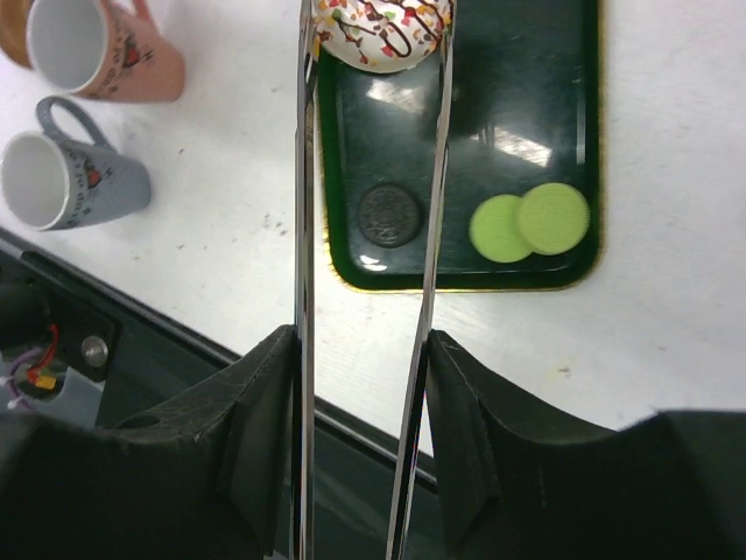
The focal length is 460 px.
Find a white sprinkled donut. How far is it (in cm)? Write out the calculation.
Location: (380, 26)
Edges: (319, 37), (441, 37)
Apparent span = 441 − 319 = 122 px
Real span ≈ 4.3 cm
Distance = focal length × real span / apparent span = 460 × 4.3 / 122 = 16.2 cm
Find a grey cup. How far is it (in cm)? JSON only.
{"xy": [70, 175], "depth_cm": 31.1}
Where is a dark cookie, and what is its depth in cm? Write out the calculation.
Location: (386, 216)
Edges: (357, 215), (422, 215)
Apparent span = 422 − 357 = 65 px
Real span ≈ 4.6 cm
Distance = focal length × real span / apparent span = 460 × 4.6 / 65 = 32.6 cm
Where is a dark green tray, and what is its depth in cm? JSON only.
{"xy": [579, 140], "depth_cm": 28.4}
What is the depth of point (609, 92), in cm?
27.9
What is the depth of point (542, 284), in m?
0.290
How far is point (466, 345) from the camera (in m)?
0.330
